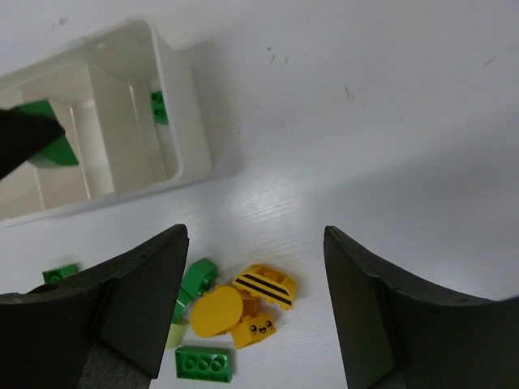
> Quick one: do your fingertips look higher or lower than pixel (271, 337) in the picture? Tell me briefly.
The fingertips are higher in the picture.
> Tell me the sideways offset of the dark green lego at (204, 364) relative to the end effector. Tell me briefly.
0.063m left or so.
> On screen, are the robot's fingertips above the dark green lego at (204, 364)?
Yes.
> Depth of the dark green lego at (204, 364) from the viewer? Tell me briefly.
0.350m from the camera.
